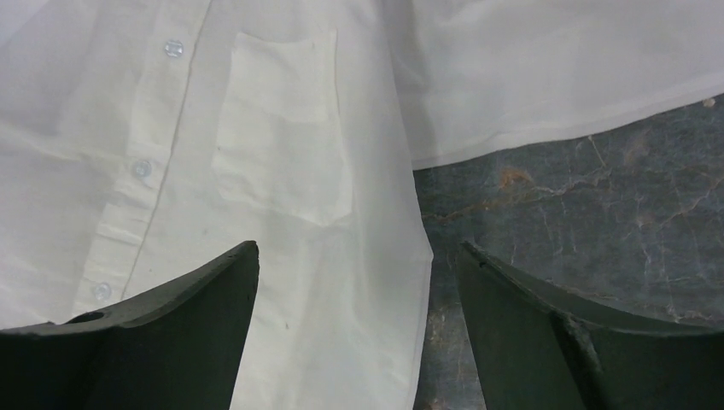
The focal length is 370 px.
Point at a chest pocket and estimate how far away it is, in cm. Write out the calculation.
Position in the image: (280, 166)
Edges: (280, 43), (282, 211)
Apparent span = √((282 - 280)² + (211 - 43)²) = 168 px
True span ≈ 11.7 cm
Distance from the camera = focal length · true span / apparent span = 370 · 11.7 / 168 = 25.8 cm
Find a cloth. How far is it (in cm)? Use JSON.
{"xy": [202, 130], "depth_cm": 25.9}
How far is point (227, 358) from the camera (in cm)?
11.3
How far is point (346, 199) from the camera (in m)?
0.22
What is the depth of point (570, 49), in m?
0.23
